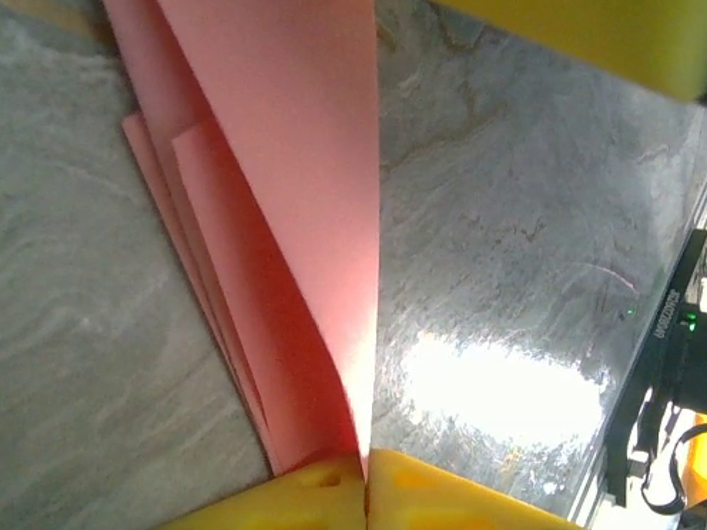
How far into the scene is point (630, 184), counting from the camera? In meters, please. It's 0.227 m away.
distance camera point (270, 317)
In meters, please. I'd estimate 0.072 m.
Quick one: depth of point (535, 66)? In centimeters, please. Close to 13.3 cm.
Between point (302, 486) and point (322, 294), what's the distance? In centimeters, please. Roughly 2.7 cm in a straight line.
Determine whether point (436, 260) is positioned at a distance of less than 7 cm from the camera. no
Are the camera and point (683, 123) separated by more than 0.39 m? no
